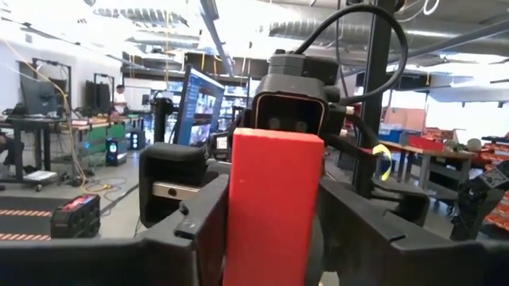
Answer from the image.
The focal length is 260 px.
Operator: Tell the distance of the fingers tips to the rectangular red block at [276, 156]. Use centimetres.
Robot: I'd put it at 2.5 cm.
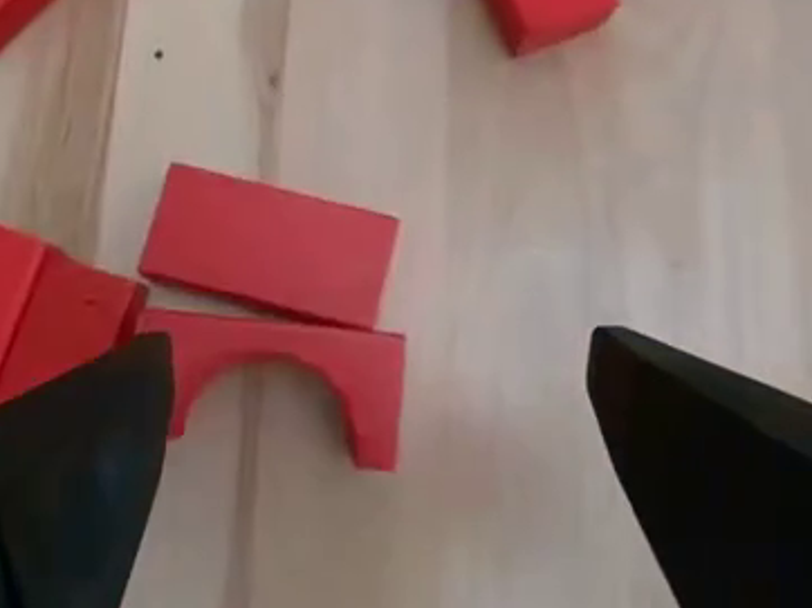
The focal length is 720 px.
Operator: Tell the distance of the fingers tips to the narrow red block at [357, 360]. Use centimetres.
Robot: I'd put it at 5.1 cm.
